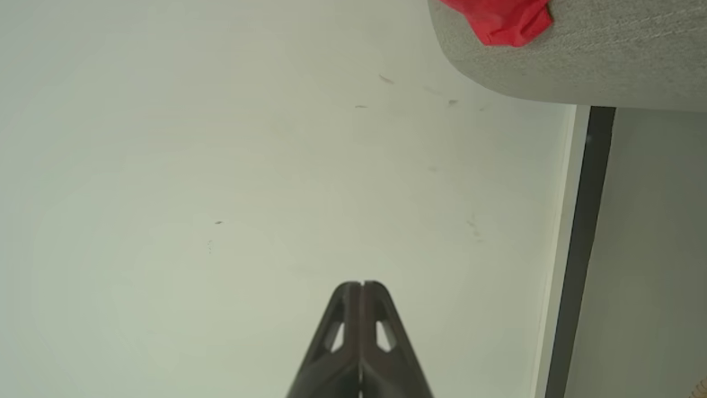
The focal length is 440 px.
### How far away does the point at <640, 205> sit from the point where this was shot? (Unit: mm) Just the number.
592

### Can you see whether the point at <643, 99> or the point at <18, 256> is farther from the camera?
point at <18, 256>

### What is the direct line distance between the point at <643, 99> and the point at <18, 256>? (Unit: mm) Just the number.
759

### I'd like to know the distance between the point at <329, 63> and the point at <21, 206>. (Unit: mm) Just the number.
460

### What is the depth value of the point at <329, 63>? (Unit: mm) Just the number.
602

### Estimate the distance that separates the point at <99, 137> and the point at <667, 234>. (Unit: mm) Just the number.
760

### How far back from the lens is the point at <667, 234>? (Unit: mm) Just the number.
542

